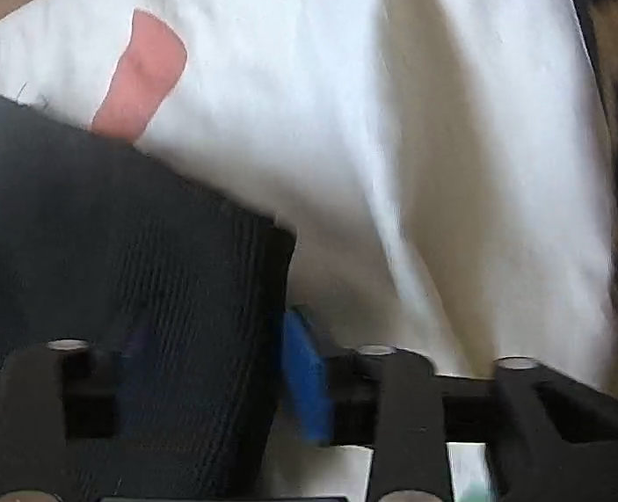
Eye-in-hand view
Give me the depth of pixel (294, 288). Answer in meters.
Roughly 0.217 m.

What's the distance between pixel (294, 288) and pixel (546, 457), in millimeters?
Looks like 152 mm.

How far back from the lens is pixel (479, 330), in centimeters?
17.8 cm or so.

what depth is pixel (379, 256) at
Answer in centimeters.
About 20.2 cm.

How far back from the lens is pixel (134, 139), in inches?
11.3 in.

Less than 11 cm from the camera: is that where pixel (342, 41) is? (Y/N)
N

